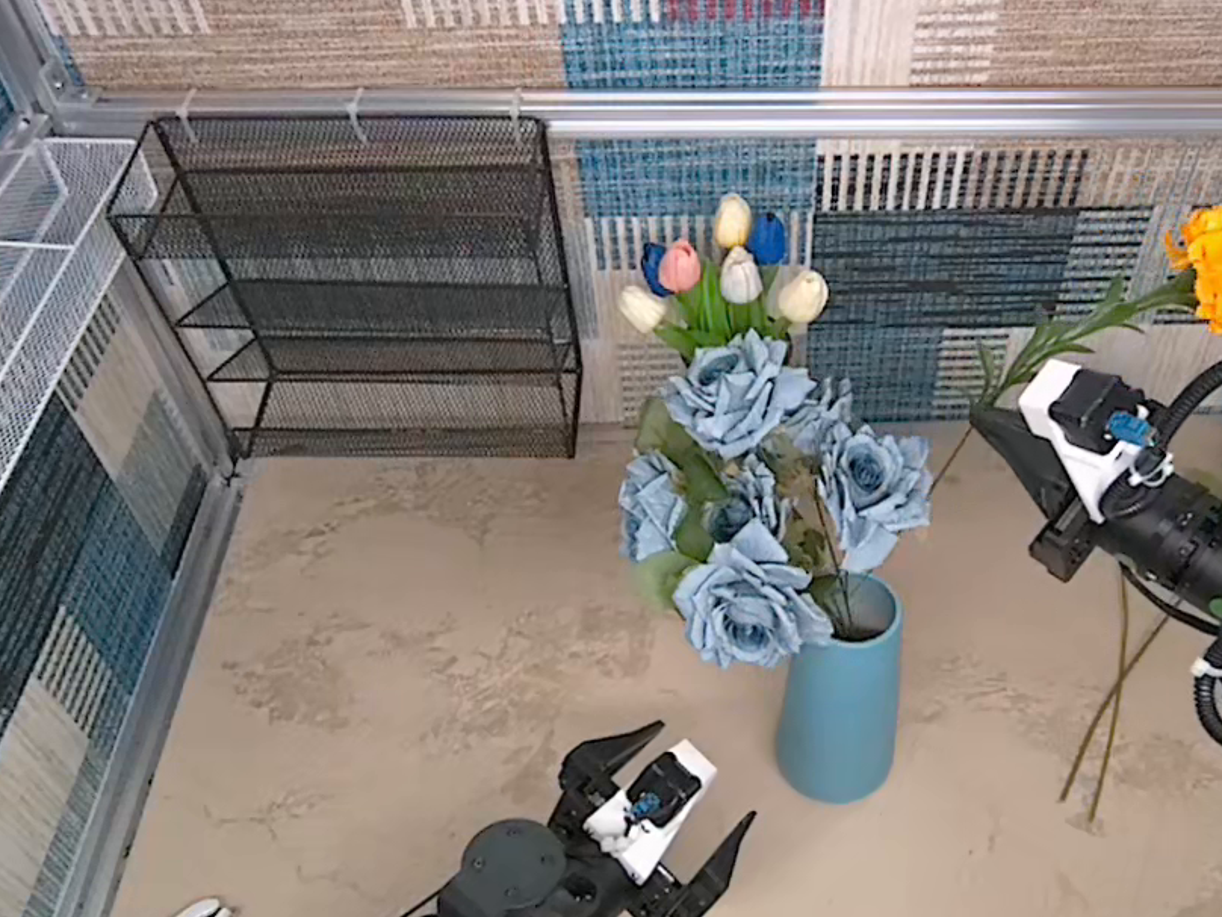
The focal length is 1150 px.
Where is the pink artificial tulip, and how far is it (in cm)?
(679, 270), 93.2 cm
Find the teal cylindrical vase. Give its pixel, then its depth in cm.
(840, 698), 83.7 cm
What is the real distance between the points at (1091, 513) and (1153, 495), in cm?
3.4
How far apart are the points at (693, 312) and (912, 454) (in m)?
0.327
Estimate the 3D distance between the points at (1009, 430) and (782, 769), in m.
0.416
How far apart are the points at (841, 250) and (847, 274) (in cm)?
3.2
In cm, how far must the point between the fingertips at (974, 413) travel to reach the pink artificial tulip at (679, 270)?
33.3
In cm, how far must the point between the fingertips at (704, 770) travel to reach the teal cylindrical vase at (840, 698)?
11.3
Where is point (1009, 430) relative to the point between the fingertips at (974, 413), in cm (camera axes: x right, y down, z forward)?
1.4, 1.3, -3.0
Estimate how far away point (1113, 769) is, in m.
0.986
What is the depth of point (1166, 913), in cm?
90.3
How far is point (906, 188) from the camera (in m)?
1.073
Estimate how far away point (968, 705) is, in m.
1.028
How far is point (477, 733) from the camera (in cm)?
100.7
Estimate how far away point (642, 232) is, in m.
1.098
